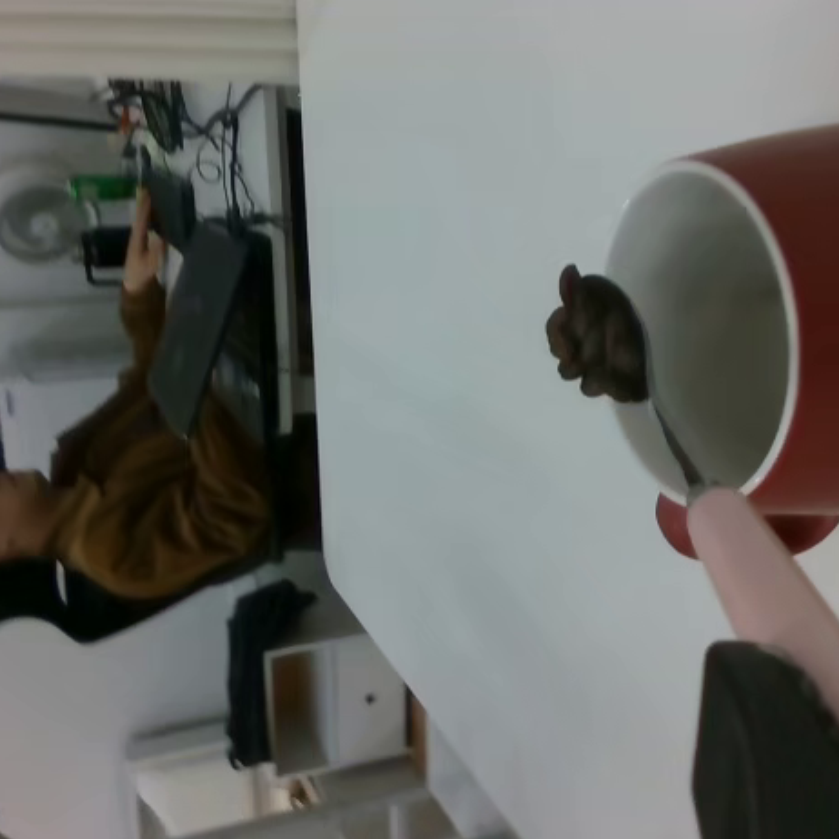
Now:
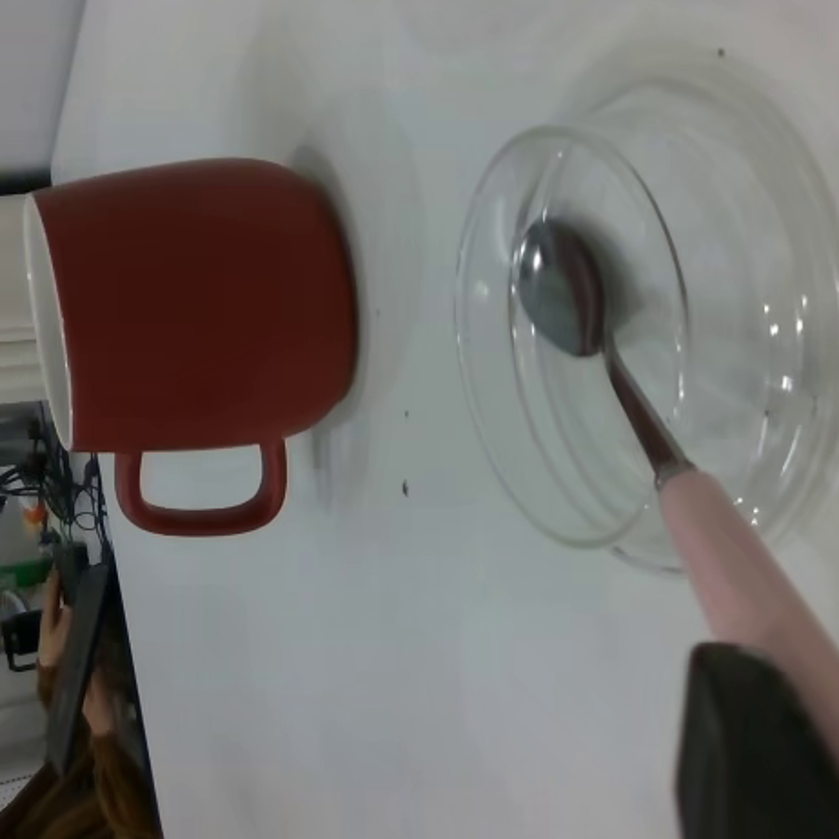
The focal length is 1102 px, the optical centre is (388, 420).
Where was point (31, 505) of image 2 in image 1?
[117, 112]
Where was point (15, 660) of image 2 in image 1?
[92, 272]
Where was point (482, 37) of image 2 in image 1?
out of view
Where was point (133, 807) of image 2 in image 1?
[223, 456]
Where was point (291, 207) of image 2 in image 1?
out of view
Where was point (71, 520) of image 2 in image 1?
[177, 154]
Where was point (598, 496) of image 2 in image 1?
out of view
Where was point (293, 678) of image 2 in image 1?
[683, 618]
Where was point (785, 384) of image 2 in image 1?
out of view
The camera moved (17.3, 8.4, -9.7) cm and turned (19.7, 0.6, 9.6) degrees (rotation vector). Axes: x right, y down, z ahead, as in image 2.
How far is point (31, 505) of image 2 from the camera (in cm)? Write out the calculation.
Match in image 1: (117, 112)
Lens distortion: small
Corrected for the turn = (117, 112) rotated by (-19.7, -0.6, -9.6) degrees = (97, 546)
Disparity in x = 97 − 31 = 66 px
Pixels from centre = 97 − 388 = -291 px
Depth = (focal length × move right − pixels from centre × move ahead) / disparity = (1102 × 17.3 − (-291) × (-9.7)) / 66 = (19064.6 − 2822.7) / 66 = 16241.9 / 66 = 246.1 cm
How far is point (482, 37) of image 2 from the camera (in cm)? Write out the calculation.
Match in image 1: out of view, so can't triangulate
Depth ≈ 24.8 cm
